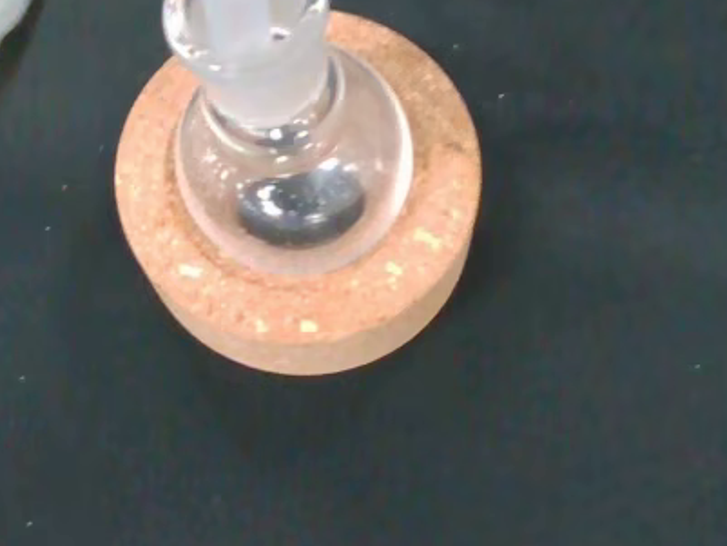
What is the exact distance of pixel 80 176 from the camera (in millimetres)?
269

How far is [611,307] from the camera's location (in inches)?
10.12

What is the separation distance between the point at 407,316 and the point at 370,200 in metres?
0.026

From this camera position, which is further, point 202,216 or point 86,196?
point 86,196

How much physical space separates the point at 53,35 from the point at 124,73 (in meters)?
0.021

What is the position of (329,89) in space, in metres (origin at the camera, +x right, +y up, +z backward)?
(-0.006, 0.034, -0.207)

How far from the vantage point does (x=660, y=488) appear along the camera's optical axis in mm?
243

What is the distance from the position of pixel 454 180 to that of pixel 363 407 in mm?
55

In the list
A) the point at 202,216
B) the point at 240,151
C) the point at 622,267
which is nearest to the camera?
the point at 240,151

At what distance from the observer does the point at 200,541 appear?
0.240m

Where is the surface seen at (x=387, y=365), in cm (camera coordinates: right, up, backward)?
(0.5, -2.1, -25.3)

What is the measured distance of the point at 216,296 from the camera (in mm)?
231

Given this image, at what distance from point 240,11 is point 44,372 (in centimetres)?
11.4

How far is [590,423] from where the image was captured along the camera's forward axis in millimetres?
248

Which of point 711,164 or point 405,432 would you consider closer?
point 405,432

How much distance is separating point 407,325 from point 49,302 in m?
0.084

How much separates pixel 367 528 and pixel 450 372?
4.0cm

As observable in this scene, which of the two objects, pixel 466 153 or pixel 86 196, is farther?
pixel 86 196

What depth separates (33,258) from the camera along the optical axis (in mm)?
262

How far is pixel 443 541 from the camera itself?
24.0cm

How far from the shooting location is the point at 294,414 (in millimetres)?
249

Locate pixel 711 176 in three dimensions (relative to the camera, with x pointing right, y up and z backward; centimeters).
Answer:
(8.3, 2.3, -26.8)

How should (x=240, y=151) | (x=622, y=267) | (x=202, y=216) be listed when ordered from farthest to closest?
1. (x=622, y=267)
2. (x=202, y=216)
3. (x=240, y=151)
